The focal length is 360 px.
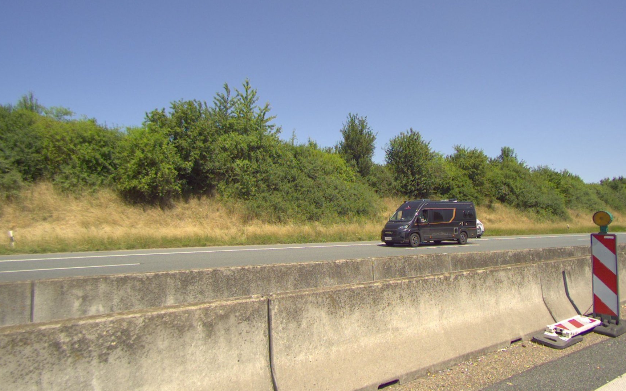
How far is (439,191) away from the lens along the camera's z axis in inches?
1656

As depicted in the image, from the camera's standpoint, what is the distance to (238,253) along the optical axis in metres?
14.3

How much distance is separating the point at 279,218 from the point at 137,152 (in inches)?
404

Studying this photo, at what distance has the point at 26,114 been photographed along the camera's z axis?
23.5 m

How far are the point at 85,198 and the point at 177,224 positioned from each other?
561cm

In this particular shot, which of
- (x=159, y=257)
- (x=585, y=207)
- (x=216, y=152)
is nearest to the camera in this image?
(x=159, y=257)

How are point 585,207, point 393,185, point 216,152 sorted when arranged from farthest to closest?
point 585,207 > point 393,185 > point 216,152

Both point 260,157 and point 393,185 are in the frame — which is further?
point 393,185

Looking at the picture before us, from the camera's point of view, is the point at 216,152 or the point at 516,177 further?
the point at 516,177

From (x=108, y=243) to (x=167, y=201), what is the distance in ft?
24.8

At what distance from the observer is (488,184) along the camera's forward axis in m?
47.9

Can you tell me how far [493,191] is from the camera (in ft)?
157

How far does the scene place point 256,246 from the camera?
17812mm

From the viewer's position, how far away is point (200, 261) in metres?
11.4

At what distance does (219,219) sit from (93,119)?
49.6 ft

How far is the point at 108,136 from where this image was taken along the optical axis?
24.8 m

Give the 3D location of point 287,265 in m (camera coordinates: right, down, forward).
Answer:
(-0.75, 2.00, 10.57)

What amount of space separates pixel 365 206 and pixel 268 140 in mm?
9842

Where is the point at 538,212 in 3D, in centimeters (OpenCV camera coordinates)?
(2928, 208, 4594)

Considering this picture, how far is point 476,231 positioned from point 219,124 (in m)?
20.7

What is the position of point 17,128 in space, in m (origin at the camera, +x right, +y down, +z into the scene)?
(-18.11, -3.96, 22.32)

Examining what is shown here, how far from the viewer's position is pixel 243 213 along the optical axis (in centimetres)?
2542
